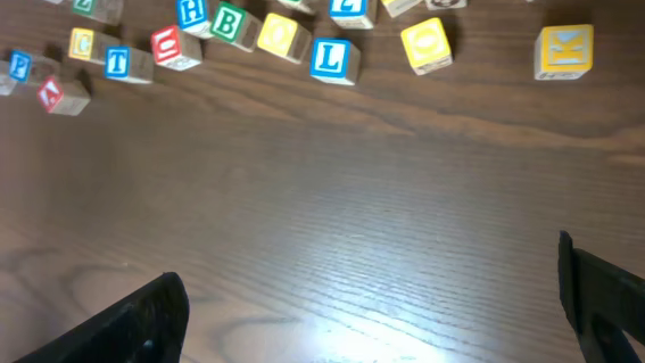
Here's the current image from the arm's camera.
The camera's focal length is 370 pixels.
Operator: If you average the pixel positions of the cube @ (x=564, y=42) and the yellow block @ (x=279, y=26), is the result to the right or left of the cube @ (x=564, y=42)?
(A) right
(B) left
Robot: (B) left
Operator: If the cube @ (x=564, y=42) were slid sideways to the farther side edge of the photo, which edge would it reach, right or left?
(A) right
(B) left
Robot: (B) left
